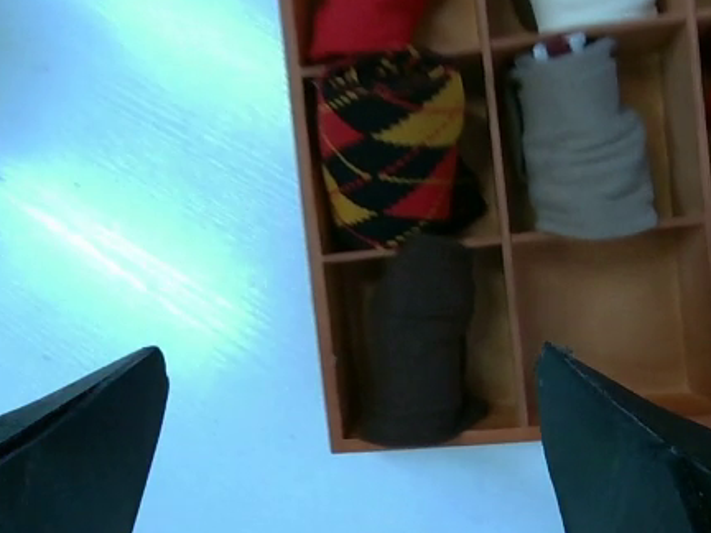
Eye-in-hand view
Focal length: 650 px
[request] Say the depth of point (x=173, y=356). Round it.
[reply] 36 cm
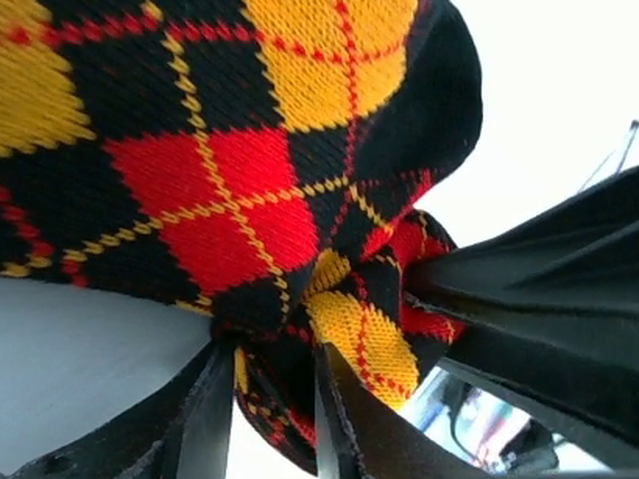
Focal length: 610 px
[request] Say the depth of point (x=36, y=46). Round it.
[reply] 8 cm
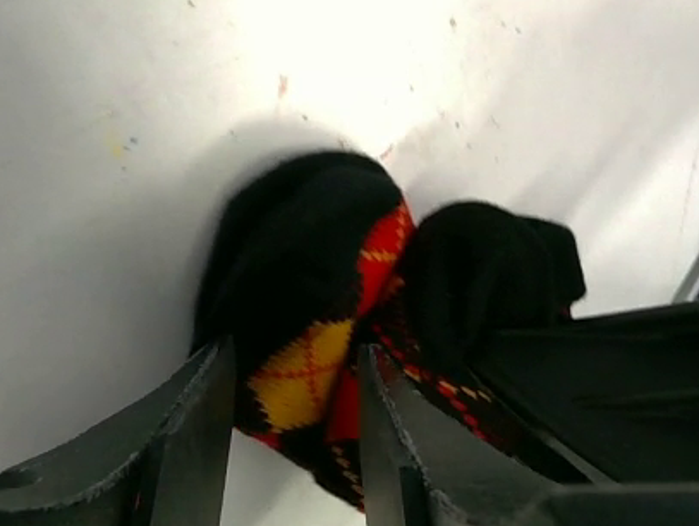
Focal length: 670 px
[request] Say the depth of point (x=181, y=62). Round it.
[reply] 14 cm
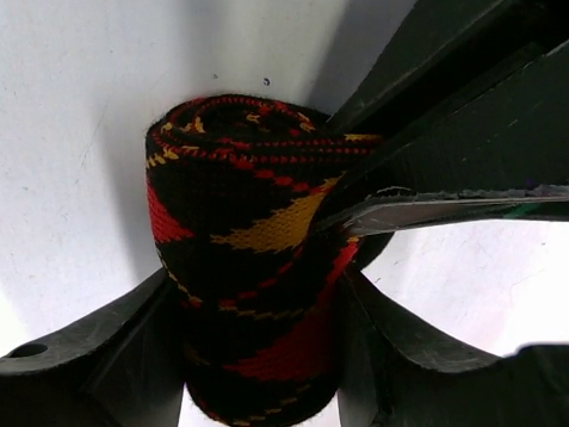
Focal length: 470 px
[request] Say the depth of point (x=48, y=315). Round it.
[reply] 16 cm
